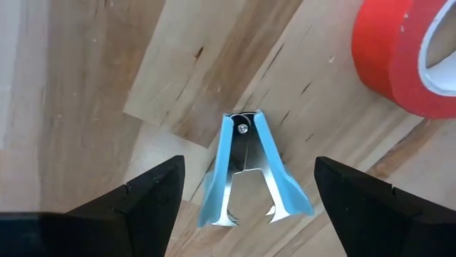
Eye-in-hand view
After an up-down flip of the picture, where would the light blue staple remover at (247, 151) sit relative to the red-orange tape at (406, 54): left or right?

Left.

If you removed whichever of the light blue staple remover at (247, 151) or the red-orange tape at (406, 54) is further right in the image, which would remain?

The light blue staple remover.

